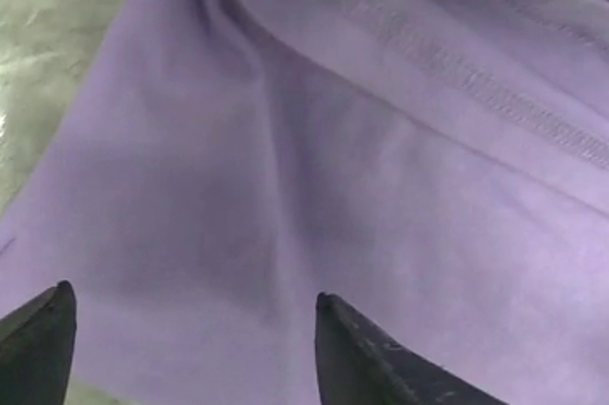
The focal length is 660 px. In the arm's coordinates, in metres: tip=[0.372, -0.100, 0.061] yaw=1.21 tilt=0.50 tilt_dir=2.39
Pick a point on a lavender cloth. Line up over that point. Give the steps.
Lavender cloth: pixel (419, 72)
Spot straight below the gripper: (168, 227)
Offset right in the image: about 0.070 m
Offset up in the image: about 0.044 m
Image right, in the arm's axes = (cos(yaw), sin(yaw)) = (cos(1.21), sin(1.21)) = (0.353, 0.936)
Image up, in the arm's axes = (-sin(yaw), cos(yaw)) = (-0.936, 0.353)
Move = offset right * image right + offset up * image up = 0.070 * (0.353, 0.936) + 0.044 * (-0.936, 0.353) = (-0.016, 0.081) m
Goal = tip + move = (0.372, -0.100) + (-0.016, 0.081) = (0.356, -0.019) m
Length of the move = sqrt((-0.016)^2 + 0.081^2) = 0.083 m
Lined up to begin with (within 0.02 m)? 0.083 >= 0.02, so no
